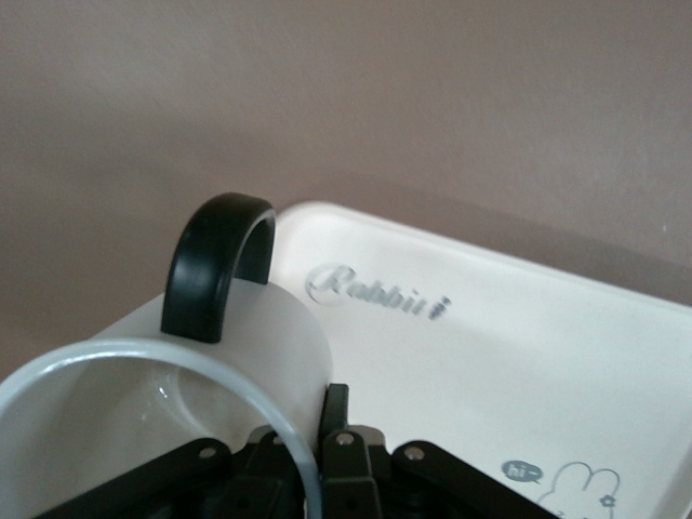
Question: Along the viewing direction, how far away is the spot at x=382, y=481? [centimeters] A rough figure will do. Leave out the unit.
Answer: 11

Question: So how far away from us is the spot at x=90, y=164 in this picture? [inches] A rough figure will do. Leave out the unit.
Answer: 10

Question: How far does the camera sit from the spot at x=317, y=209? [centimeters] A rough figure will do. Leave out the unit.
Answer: 25

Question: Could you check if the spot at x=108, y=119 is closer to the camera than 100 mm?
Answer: No.

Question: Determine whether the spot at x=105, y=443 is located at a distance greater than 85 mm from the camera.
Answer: Yes.

